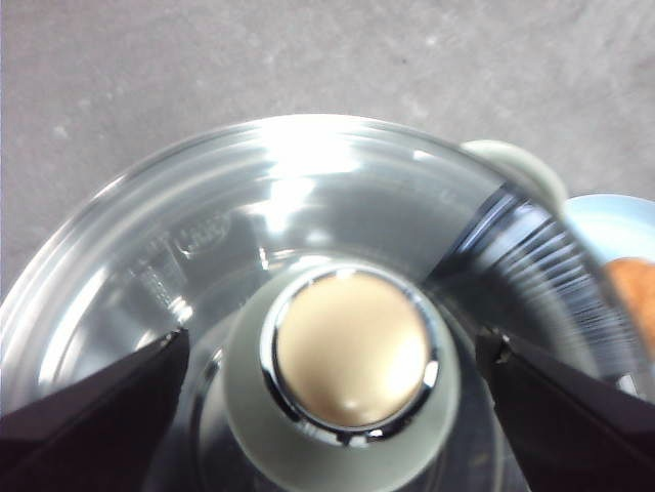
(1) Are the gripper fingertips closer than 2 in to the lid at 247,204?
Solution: No
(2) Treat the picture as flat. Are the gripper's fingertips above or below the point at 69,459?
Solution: Above
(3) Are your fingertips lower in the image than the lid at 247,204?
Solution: Yes
